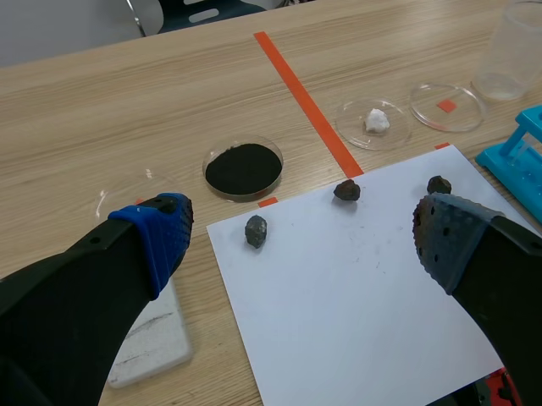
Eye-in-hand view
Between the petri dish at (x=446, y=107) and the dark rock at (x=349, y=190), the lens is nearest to the dark rock.
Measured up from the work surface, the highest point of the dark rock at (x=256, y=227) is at 2cm.
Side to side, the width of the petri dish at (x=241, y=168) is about 9cm.
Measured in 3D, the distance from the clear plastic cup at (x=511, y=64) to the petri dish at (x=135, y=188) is 47cm.
